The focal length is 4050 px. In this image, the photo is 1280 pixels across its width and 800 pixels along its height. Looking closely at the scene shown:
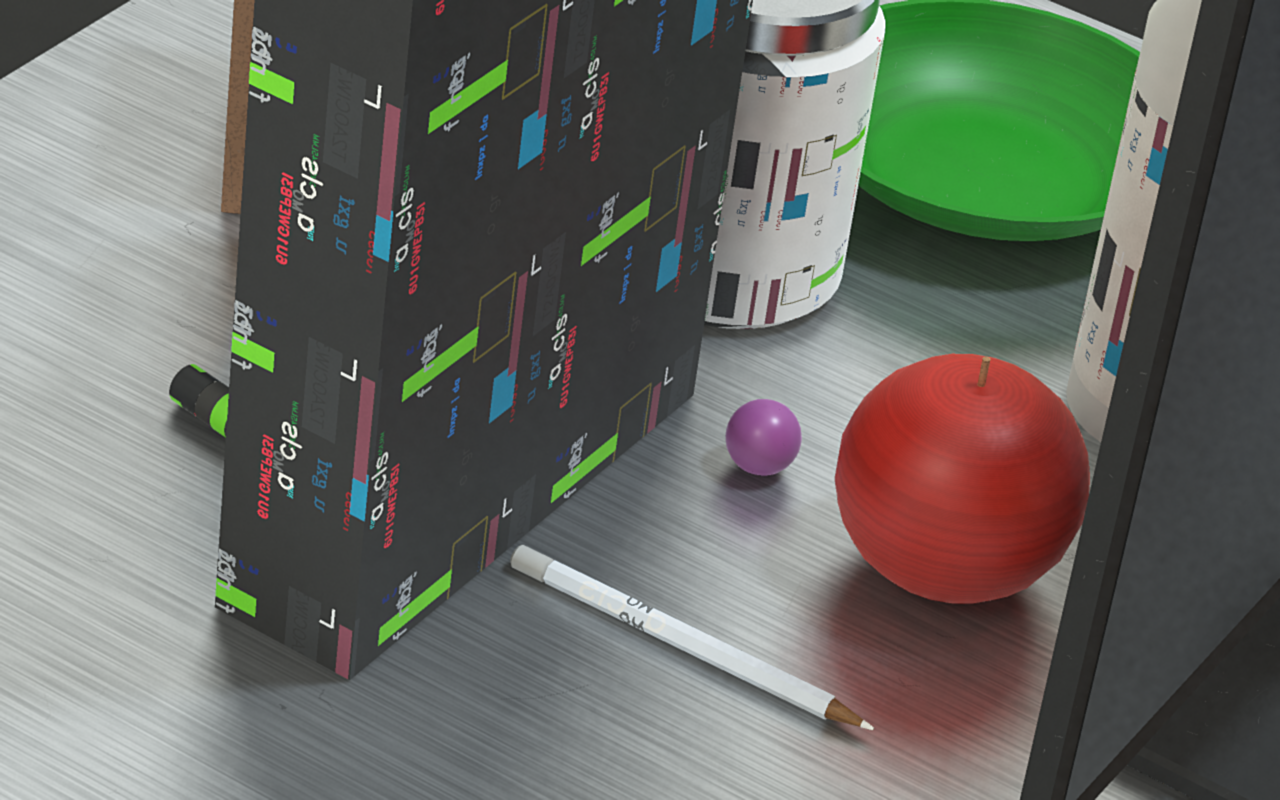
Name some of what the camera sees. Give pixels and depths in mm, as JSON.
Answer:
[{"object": "pencil", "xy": [683, 636], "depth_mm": 1273}]

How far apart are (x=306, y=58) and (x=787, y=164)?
0.919ft

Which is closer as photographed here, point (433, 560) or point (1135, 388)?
point (1135, 388)

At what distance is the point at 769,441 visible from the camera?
4.392ft

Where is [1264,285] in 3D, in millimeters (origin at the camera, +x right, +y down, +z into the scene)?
(150, -28, 973)

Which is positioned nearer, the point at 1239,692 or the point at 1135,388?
the point at 1135,388

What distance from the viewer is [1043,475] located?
50.01 inches

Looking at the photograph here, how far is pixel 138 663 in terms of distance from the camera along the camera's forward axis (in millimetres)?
1244

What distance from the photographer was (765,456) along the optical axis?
1340mm

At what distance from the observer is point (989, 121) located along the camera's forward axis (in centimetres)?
154.3

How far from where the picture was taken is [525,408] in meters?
1.274

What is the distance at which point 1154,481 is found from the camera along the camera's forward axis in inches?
37.92

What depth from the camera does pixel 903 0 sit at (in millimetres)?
1616

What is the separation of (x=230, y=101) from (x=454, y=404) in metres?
0.230

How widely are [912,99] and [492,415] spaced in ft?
1.136

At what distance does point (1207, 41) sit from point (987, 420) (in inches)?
15.89

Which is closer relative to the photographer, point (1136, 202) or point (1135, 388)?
point (1135, 388)

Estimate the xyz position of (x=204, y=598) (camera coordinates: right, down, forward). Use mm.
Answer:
(-137, 62, 1272)
